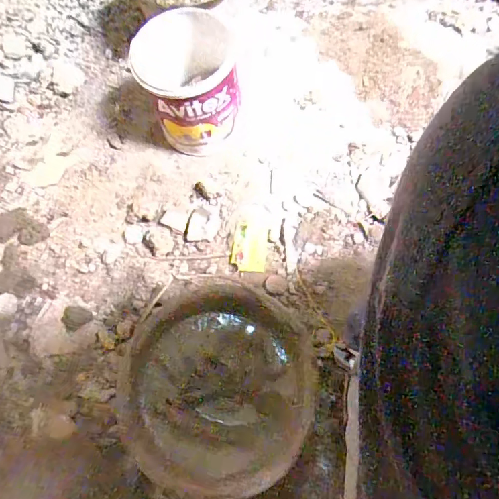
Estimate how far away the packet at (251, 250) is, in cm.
77.2
